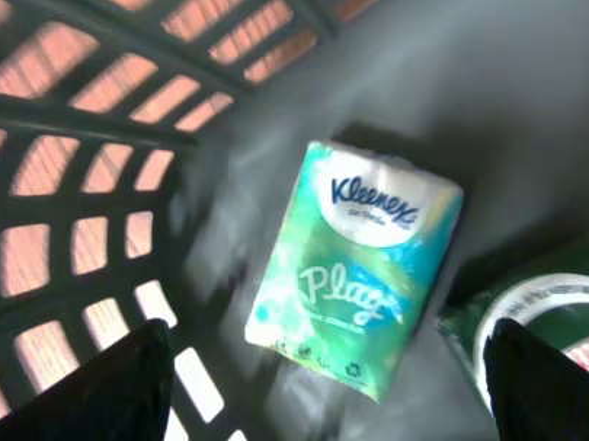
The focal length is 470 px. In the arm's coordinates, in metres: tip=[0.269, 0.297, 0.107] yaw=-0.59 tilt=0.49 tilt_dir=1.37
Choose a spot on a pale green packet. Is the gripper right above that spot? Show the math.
Pale green packet: pixel (371, 214)
Where the gripper would land: (358, 283)
Offset right in the picture: about 0.004 m
Offset up in the picture: about 0.022 m
Picture right, in the arm's axes = (cos(yaw), sin(yaw)) = (cos(-0.59), sin(-0.59)) = (0.831, -0.556)
Picture up, in the arm's axes = (-sin(yaw), cos(yaw)) = (0.556, 0.831)
Move = offset right * picture right + offset up * picture up = 0.004 * (0.831, -0.556) + 0.022 * (0.556, 0.831) = (0.016, 0.016) m
Target = tip + move = (0.269, 0.297) + (0.016, 0.016) = (0.285, 0.313) m
Length of the move = sqrt(0.016^2 + 0.016^2) = 0.023 m
Lined up (within 0.02 m)? 0.023 >= 0.02, so no
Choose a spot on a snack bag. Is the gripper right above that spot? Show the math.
Snack bag: pixel (581, 296)
Where the gripper would land: (358, 283)
Offset right in the picture: about 0.068 m
Offset up in the picture: about -0.001 m
Picture right, in the arm's axes = (cos(yaw), sin(yaw)) = (cos(-0.59), sin(-0.59)) = (0.831, -0.556)
Picture up, in the arm's axes = (-sin(yaw), cos(yaw)) = (0.556, 0.831)
Move = offset right * picture right + offset up * picture up = 0.068 * (0.831, -0.556) + (-0.001) * (0.556, 0.831) = (0.056, -0.039) m
Target = tip + move = (0.269, 0.297) + (0.056, -0.039) = (0.325, 0.258) m
Length of the move = sqrt(0.056^2 + (-0.039)^2) = 0.068 m
Lined up (within 0.02 m)? 0.068 >= 0.02, so no
